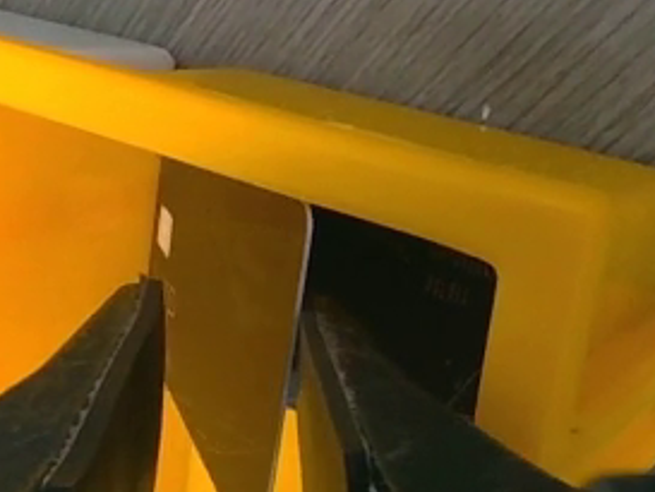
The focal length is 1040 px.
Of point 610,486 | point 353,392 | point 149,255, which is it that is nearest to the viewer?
point 610,486

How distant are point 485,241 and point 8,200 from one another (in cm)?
10.0

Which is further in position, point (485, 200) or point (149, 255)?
point (149, 255)

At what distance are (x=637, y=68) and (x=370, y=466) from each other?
119mm

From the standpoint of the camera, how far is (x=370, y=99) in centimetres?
21.5

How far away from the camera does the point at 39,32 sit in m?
0.249

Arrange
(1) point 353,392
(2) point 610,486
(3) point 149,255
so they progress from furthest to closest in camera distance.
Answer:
(3) point 149,255 → (1) point 353,392 → (2) point 610,486

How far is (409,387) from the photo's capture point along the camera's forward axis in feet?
0.357

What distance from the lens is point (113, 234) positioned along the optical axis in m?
0.205

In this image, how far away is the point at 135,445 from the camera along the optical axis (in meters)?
0.128

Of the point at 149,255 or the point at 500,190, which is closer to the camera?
the point at 500,190

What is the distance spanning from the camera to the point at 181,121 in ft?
0.463

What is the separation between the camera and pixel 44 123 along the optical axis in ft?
0.595

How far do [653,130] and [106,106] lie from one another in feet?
0.312

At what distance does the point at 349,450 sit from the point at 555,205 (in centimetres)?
3.7

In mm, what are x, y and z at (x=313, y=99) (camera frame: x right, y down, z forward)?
(-3, -28, 198)

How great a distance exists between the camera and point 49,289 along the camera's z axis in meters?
0.198

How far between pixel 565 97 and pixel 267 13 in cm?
7.0

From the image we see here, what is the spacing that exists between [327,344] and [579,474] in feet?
0.115

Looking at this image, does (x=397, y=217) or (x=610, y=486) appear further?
(x=397, y=217)

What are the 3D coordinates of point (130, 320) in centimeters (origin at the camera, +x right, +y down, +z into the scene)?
(-2.5, 0.9, 13.1)

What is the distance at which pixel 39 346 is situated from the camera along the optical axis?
202 millimetres

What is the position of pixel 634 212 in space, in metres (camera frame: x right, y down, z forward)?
(0.044, -0.005, 0.154)
